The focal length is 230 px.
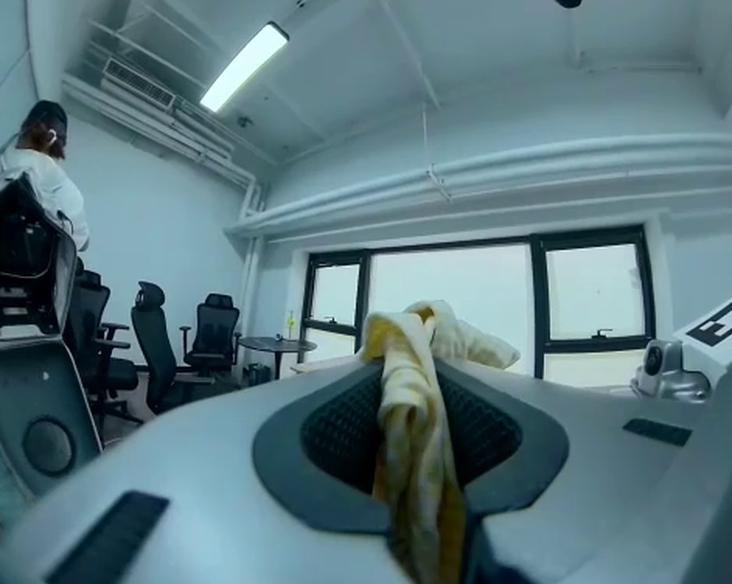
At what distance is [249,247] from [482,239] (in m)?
3.402

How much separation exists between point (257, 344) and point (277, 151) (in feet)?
9.701

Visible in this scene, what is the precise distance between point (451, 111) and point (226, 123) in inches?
120.71

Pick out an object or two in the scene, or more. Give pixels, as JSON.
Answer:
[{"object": "fabric", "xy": [415, 452]}]

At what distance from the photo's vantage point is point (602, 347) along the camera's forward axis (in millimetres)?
1390

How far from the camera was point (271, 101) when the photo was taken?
92.63 inches

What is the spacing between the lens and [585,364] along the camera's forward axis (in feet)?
4.852

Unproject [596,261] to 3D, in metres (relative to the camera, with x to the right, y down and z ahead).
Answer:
(1.965, -0.178, 1.456)

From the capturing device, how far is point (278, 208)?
8.230 feet

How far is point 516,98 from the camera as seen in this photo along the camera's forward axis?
1467 millimetres

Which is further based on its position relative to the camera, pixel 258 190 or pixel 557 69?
pixel 258 190

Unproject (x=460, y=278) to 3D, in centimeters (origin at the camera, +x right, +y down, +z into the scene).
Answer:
(93.3, -11.3, 220.5)

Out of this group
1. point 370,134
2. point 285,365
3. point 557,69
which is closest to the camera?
point 557,69

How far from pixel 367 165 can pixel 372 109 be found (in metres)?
0.777

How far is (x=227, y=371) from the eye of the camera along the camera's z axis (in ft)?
11.100

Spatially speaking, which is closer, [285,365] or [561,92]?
[561,92]

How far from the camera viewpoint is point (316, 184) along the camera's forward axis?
2908 millimetres

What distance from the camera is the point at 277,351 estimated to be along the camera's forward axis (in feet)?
7.757
